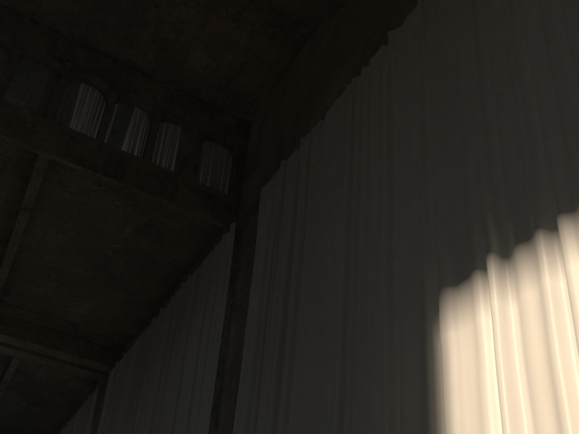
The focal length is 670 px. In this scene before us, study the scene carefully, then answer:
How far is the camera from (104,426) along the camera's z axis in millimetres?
15551

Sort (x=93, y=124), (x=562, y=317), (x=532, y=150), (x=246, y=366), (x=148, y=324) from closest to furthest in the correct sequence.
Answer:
1. (x=562, y=317)
2. (x=532, y=150)
3. (x=246, y=366)
4. (x=93, y=124)
5. (x=148, y=324)

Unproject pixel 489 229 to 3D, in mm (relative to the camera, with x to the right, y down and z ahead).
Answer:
(1610, 114, 5506)

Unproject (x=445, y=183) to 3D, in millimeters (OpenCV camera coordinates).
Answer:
(1460, -295, 6464)

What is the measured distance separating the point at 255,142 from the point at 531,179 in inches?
331

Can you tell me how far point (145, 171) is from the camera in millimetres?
11986

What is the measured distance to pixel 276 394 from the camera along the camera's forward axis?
25.9 ft

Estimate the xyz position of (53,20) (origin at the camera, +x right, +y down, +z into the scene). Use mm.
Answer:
(-4246, -3483, 12563)

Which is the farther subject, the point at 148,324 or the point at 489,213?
the point at 148,324

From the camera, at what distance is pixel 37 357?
1719 cm

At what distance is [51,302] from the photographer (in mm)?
15973

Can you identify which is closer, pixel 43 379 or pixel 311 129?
pixel 311 129

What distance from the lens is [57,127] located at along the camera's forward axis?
11.5 m

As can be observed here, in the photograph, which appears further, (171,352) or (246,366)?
(171,352)

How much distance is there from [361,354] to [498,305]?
1839mm

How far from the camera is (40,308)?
53.3ft

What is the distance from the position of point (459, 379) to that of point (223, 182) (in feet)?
28.8

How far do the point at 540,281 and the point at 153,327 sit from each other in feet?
36.7

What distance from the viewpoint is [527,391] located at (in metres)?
4.55

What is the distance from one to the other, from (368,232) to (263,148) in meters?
5.61

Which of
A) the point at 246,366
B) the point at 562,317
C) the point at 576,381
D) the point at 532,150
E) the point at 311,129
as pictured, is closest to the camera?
the point at 576,381

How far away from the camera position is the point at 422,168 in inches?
272

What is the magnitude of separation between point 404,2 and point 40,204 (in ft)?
25.5
